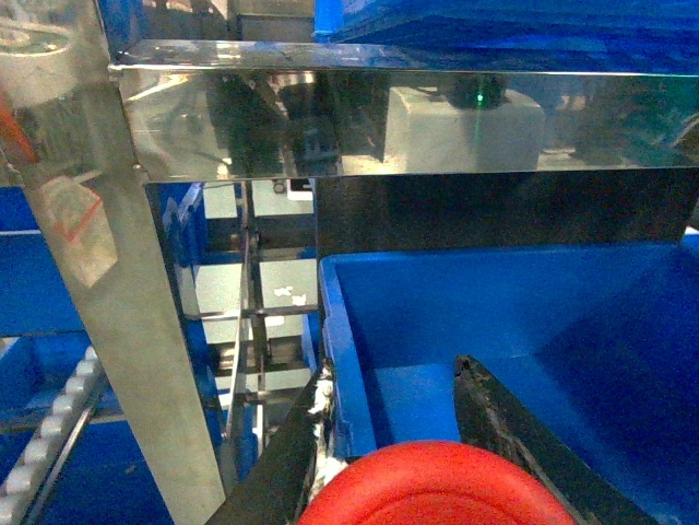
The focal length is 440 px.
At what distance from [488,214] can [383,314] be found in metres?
0.169

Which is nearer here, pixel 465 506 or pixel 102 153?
pixel 465 506

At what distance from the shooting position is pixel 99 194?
0.472 feet

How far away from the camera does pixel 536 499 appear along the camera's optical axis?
63 millimetres

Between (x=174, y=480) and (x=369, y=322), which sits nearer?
(x=174, y=480)

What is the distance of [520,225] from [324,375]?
1.590ft

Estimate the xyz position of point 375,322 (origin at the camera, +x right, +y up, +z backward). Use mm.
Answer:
(20, -61, -533)

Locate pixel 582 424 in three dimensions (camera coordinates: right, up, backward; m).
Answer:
(0.261, -0.179, -0.509)

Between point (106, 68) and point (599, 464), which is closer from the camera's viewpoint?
point (106, 68)

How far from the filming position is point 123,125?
134mm

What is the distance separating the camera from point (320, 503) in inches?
2.52

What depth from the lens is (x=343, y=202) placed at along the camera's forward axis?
475 millimetres

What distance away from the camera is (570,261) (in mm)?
538

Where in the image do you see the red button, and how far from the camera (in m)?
(437, 486), 0.061 m

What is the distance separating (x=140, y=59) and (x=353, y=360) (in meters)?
0.269

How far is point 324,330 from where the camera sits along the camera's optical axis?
393mm

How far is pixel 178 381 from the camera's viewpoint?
200 mm

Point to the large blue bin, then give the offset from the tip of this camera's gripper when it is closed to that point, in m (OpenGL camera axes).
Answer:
[333, 329], offset (-0.030, -0.029, -0.287)

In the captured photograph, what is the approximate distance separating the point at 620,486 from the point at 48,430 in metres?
0.624
